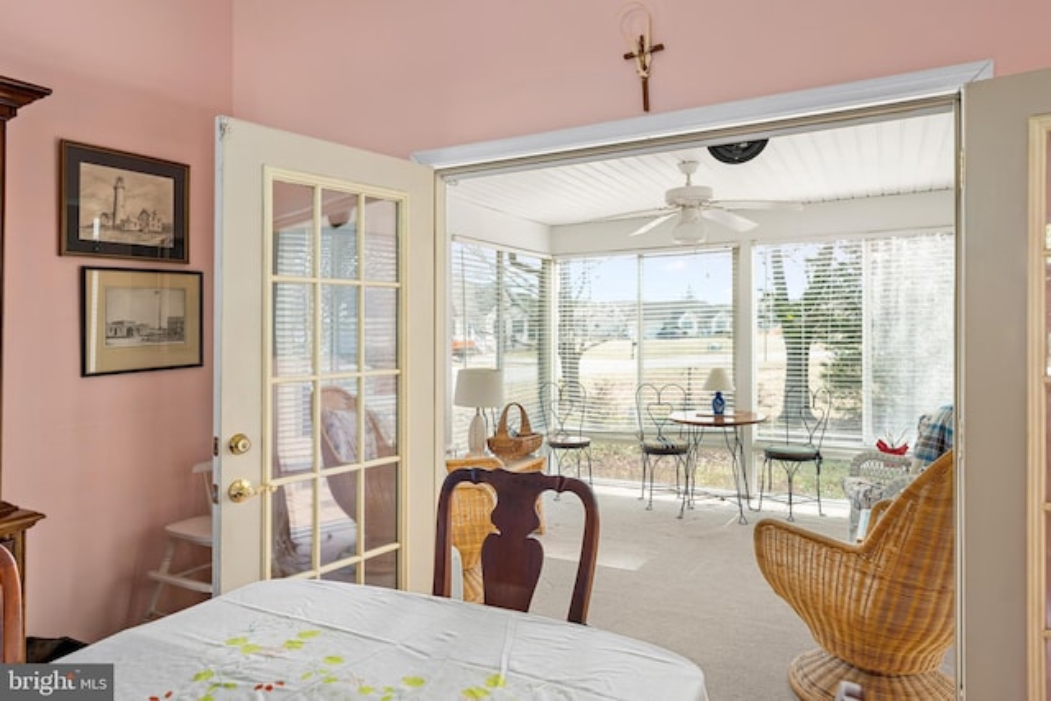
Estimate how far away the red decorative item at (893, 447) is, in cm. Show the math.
Edge pixels: (875, 445), (908, 450)
Actual size ≈ 26.7 cm
Size in the image = √((908 − 875)² + (450 − 445)²) = 33 px
Focal length ≈ 710 px
Distance = focal length × actual size ÷ size in the image = 710 × 26.7 ÷ 33 = 574.5 cm
